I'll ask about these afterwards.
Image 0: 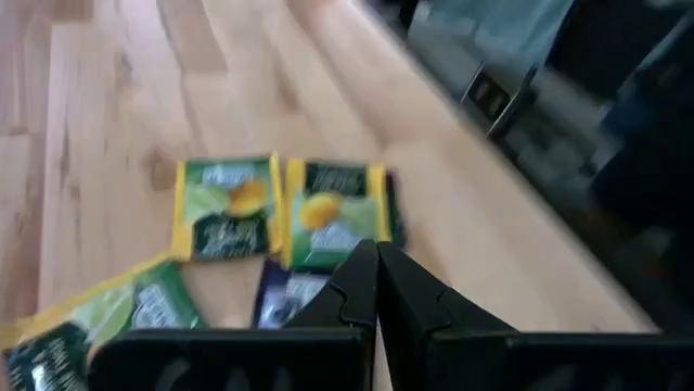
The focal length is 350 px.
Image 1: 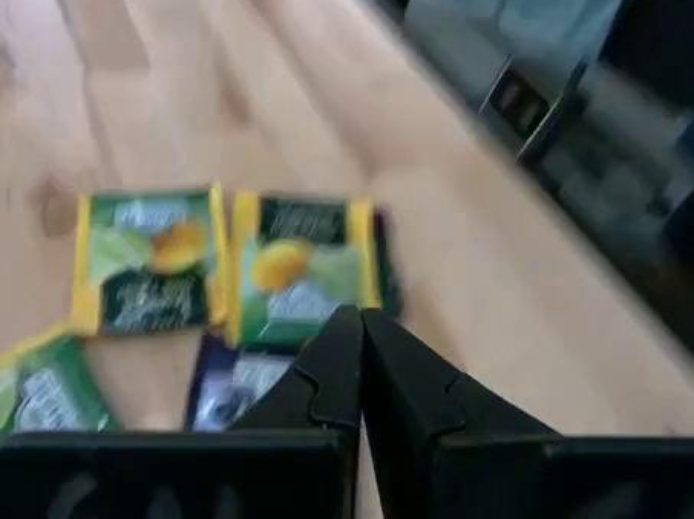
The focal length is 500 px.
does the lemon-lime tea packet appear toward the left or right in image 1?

Left.

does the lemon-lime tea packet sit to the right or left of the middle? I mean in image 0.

Left.

